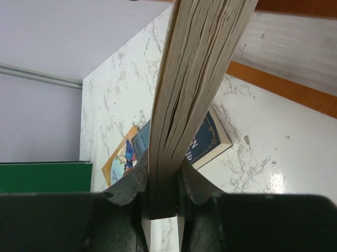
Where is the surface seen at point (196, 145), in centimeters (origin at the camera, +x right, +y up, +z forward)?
(4.7, -3.1, 33.7)

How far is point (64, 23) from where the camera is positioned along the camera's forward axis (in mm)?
518

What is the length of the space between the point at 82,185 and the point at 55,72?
446 mm

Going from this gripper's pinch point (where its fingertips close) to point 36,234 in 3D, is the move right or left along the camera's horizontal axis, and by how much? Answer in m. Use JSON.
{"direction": "left", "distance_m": 0.017}

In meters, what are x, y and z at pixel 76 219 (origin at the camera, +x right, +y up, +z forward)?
(-0.014, -0.014, 0.031)

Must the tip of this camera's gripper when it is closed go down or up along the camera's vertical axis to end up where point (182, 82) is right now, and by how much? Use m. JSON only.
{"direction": "up", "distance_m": 0.039}

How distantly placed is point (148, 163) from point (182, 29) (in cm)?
6.3

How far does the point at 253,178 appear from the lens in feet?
0.933

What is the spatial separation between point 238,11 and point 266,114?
231 mm

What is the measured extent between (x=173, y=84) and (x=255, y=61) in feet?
0.832

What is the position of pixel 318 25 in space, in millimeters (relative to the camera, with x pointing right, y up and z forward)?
(177, 118, 240)

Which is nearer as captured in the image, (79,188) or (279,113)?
(279,113)

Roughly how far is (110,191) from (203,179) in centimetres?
4.1

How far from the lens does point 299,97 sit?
23.1cm

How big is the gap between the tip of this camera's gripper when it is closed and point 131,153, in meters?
0.369

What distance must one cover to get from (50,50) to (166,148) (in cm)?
69.7

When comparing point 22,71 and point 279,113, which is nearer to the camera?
point 279,113

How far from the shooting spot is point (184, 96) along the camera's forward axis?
0.089m

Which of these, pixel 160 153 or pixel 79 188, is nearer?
pixel 160 153

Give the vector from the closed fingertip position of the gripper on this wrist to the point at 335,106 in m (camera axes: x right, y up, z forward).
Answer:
(0.170, 0.041, 0.056)

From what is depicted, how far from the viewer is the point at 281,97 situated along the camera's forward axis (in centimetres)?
26.7

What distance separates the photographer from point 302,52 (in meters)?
0.249

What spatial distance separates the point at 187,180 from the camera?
9.1 centimetres

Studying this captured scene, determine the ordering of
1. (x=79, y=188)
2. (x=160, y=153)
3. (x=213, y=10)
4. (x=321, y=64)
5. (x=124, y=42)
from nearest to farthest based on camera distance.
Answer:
(x=213, y=10)
(x=160, y=153)
(x=321, y=64)
(x=124, y=42)
(x=79, y=188)

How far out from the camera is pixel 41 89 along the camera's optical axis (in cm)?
79.8

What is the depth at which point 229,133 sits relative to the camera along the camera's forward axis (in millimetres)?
319

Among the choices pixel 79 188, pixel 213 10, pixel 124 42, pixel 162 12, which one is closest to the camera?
pixel 213 10
